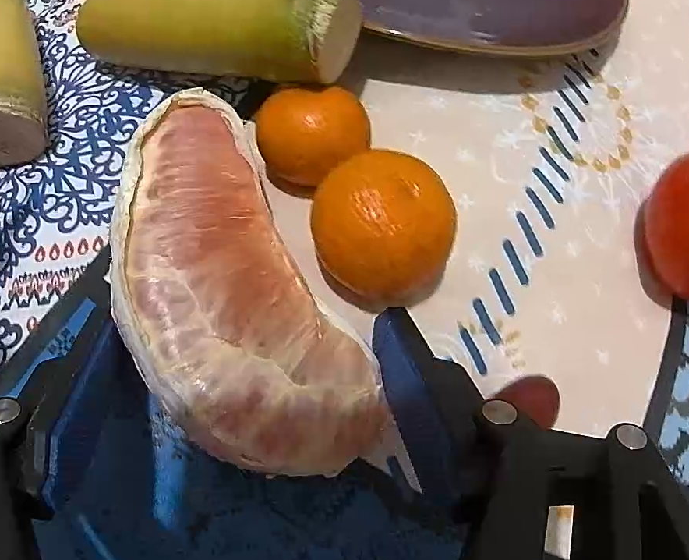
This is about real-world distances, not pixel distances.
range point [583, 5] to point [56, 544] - 26.7 cm
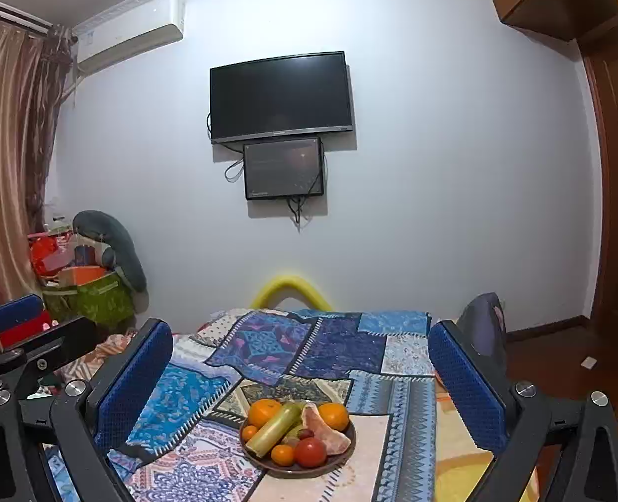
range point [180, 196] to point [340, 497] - 161.9 cm
